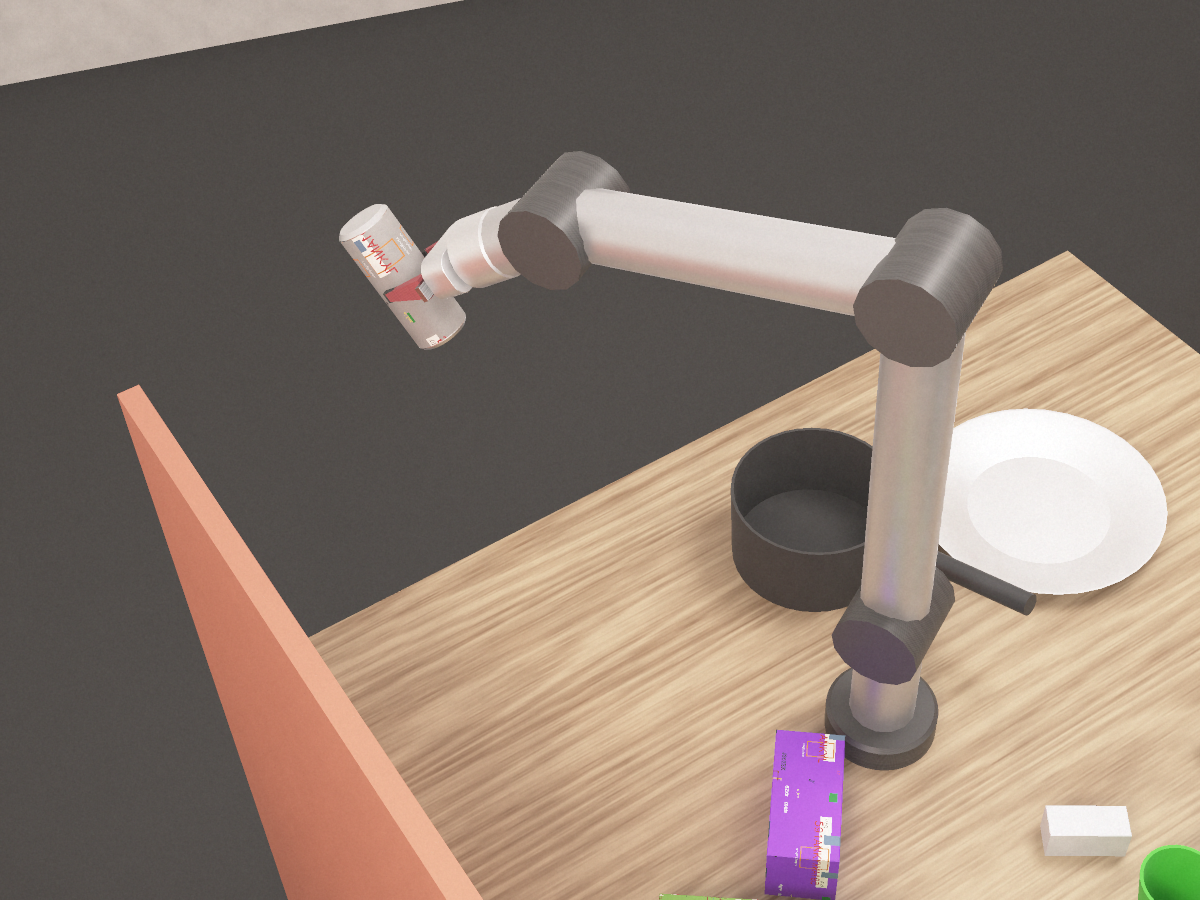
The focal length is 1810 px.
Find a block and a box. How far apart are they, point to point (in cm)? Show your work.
Block: at (1085, 830), depth ≈ 161.8 cm
Box: at (805, 815), depth ≈ 160.0 cm
Offset in the image plane ≈ 25.3 cm
Depth offset = 161.8 − 160.0 = 1.8 cm
Distance = √(offset in the image plane² + depth offset²) = √(25.3² + 1.8²) = 25.4 cm
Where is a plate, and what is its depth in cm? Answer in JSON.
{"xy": [1049, 502], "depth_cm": 191.9}
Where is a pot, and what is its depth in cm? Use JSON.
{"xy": [820, 514], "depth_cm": 192.0}
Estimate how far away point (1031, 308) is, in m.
2.125
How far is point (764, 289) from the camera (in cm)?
138.8
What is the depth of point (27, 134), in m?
3.475
